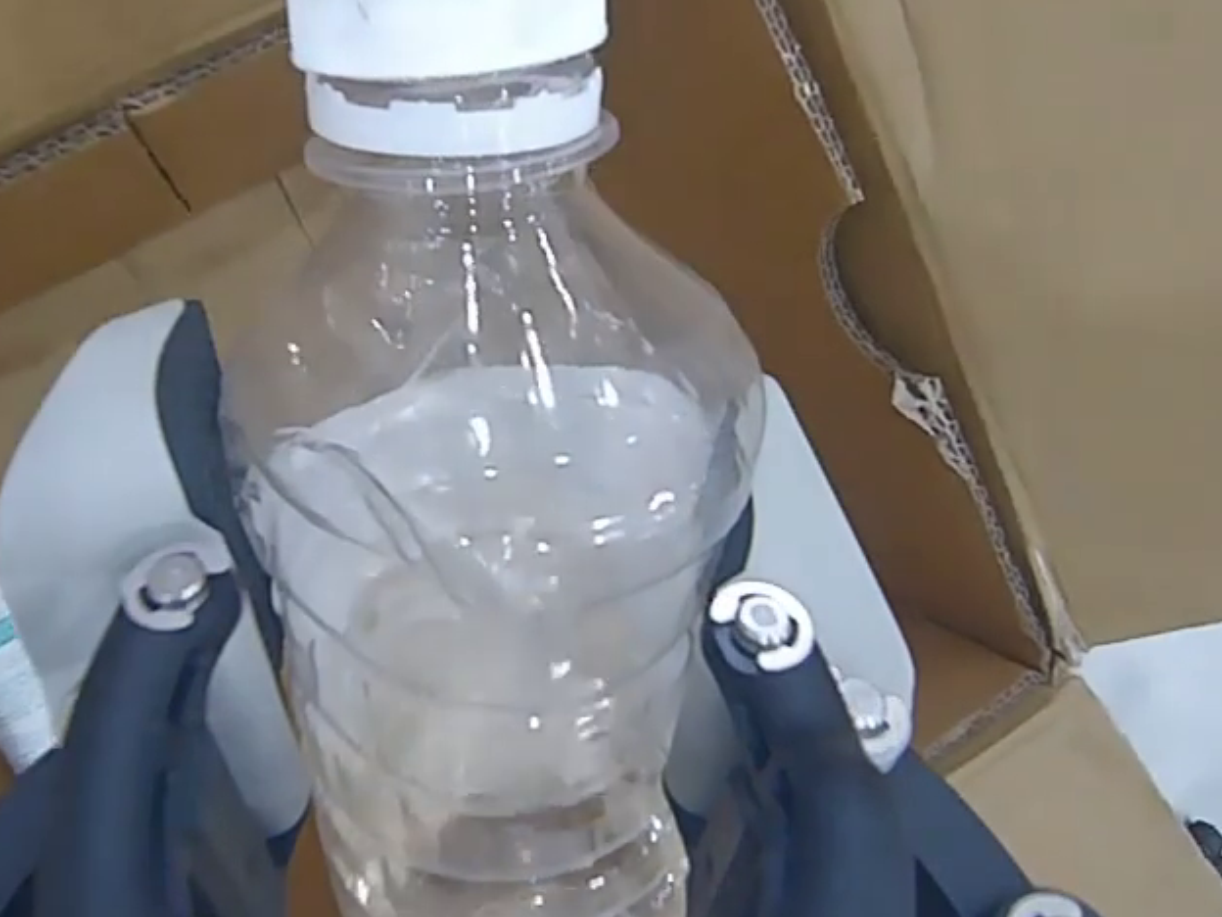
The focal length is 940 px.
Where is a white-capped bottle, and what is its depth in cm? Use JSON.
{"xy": [492, 428], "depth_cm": 9.3}
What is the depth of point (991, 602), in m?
0.255
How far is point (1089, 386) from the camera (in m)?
0.225
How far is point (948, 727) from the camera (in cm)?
23.6
